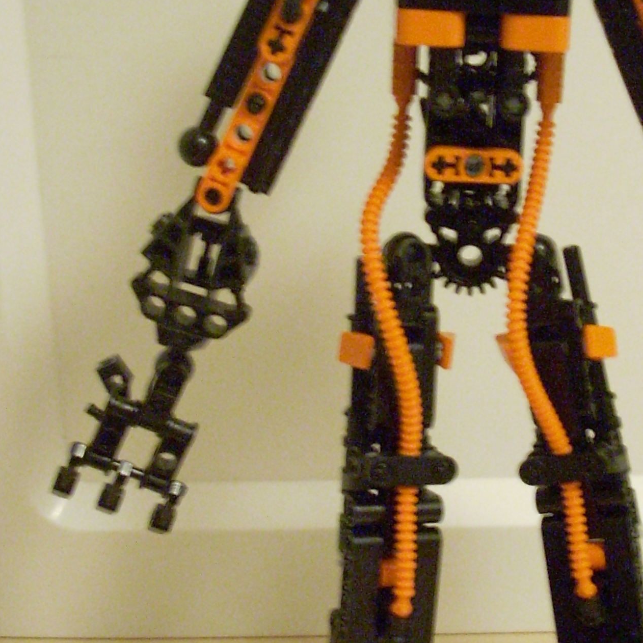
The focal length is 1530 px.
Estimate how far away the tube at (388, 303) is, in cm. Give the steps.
Opposite edges: (395, 47), (406, 617)
Actual span ≈ 14.0 cm
Span in the image = √((406 − 395)² + (617 − 47)²) = 570 px
Depth = focal length × actual span ÷ span in the image = 1530 × 14.0 ÷ 570 = 37.6 cm
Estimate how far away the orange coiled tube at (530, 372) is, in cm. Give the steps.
Opposite edges: (540, 55), (582, 600)
Actual span ≈ 13.4 cm
Span in the image = √((582 − 540)² + (600 − 55)²) = 547 px
Depth = focal length × actual span ÷ span in the image = 1530 × 13.4 ÷ 547 = 37.5 cm
